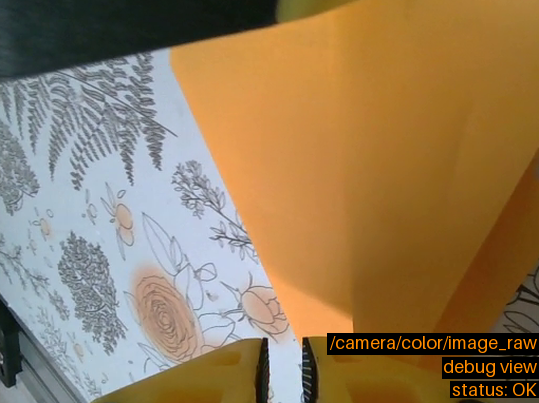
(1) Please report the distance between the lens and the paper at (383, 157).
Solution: About 8.8 cm.
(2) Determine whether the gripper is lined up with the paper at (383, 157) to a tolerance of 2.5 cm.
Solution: No.
